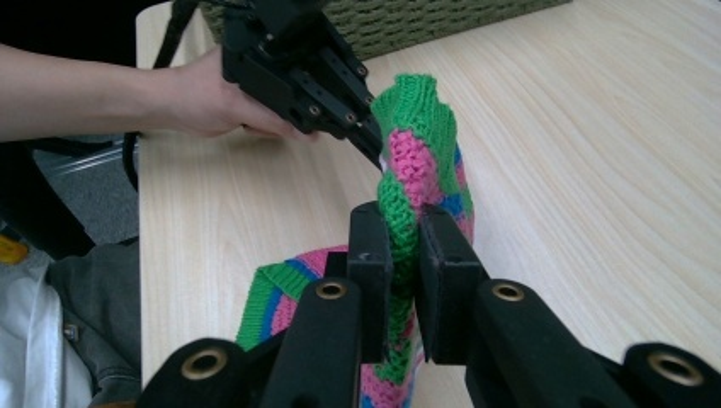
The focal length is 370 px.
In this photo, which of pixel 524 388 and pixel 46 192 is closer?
pixel 524 388

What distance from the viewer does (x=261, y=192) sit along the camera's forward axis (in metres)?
0.31

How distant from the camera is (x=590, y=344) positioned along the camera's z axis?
219mm

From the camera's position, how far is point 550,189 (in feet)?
0.92

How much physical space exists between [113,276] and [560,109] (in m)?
0.46

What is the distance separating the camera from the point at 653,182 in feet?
0.90

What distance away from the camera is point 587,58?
0.35 meters

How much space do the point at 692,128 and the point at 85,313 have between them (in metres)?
0.57

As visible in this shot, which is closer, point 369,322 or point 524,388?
point 524,388

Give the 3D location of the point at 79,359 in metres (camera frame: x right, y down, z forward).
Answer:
(-0.250, 0.139, 0.326)

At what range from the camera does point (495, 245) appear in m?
0.26

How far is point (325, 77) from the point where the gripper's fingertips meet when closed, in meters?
0.16

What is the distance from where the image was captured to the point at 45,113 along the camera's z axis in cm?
27.4

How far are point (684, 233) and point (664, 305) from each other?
0.06m

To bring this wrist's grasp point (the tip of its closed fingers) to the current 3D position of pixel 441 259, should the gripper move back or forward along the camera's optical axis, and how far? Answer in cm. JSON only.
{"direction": "back", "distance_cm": 3.8}

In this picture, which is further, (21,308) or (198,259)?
(21,308)

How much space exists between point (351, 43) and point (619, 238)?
0.28 meters

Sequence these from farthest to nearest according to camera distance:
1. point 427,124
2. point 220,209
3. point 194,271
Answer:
point 220,209 → point 194,271 → point 427,124

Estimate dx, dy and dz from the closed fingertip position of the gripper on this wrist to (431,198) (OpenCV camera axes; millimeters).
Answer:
(13, -8, 1)

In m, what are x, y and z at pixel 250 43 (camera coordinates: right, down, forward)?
(-0.063, -0.092, 0.211)

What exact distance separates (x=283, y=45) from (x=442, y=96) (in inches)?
6.91

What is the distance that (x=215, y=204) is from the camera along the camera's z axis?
0.30 m

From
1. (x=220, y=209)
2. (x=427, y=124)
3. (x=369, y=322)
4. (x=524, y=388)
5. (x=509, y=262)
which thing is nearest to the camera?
(x=524, y=388)

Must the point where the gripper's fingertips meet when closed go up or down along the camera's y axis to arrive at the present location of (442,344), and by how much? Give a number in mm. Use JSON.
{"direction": "down", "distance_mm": 23}

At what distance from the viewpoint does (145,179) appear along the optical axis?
1.074ft

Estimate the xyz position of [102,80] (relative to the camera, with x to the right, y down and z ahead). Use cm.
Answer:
(-18.9, -9.1, 27.0)

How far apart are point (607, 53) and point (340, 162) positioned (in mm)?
279
